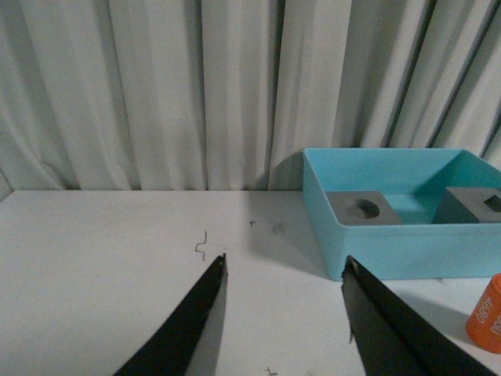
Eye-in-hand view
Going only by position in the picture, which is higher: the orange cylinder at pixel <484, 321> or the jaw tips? the jaw tips
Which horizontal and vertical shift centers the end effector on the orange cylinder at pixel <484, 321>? right 251 mm; down 227 mm
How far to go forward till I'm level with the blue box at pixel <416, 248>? about 232 mm
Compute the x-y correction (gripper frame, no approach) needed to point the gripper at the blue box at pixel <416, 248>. right 206 mm; down 193 mm
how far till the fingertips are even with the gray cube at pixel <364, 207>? about 309 mm
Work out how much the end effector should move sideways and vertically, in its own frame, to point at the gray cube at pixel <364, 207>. right 160 mm; down 180 mm
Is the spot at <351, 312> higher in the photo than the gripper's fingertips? no
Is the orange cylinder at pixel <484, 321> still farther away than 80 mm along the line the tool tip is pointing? yes
